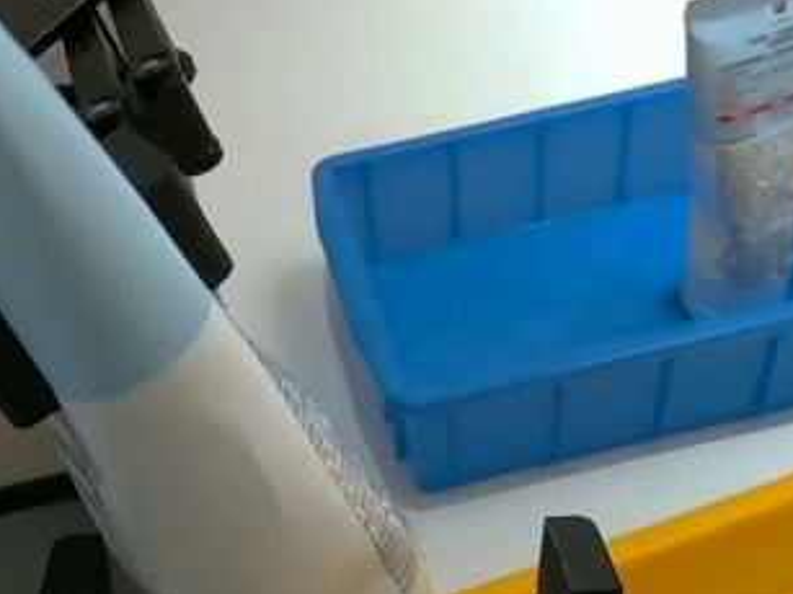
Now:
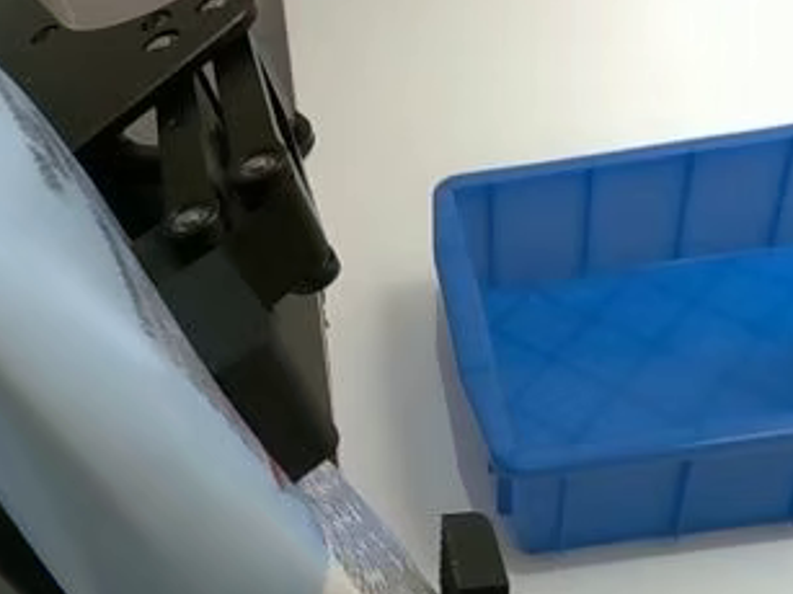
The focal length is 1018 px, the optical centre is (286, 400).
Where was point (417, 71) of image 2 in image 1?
[287, 71]
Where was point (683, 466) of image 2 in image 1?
[556, 392]
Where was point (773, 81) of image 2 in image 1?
[611, 58]
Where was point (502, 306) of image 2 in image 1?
[385, 275]
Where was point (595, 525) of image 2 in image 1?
[486, 458]
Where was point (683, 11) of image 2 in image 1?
[526, 2]
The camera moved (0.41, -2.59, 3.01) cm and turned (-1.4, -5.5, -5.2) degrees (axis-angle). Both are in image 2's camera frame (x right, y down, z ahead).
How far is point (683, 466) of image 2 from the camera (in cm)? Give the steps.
Match in image 1: (556, 392)
Lens distortion: small
Corrected for the turn = (556, 392) rotated by (1.4, 5.5, 5.2) degrees = (664, 396)
Disparity in y = 396 − 466 = -70 px
Pixels from centre = 396 − 400 = -4 px
Depth = (focal length × move down − pixels from centre × move ahead) ÷ disparity = (1018 × (-2.59) − (-4) × 3.01) ÷ (-70) = (-2636.62 − (-12.04)) ÷ (-70) = -2624.58 ÷ (-70) = 37.5 cm
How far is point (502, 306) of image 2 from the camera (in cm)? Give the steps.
Match in image 1: (385, 275)
Lens distortion: small
Corrected for the turn = (385, 275) rotated by (1.4, 5.5, 5.2) degrees = (498, 262)
Disparity in y = 262 − 306 = -44 px
Pixels from centre = 262 − 400 = -138 px
Depth = (focal length × move down − pixels from centre × move ahead) ÷ disparity = (1018 × (-2.59) − (-138) × 3.01) ÷ (-44) = (-2636.62 − (-415.38)) ÷ (-44) = -2221.24 ÷ (-44) = 50.5 cm
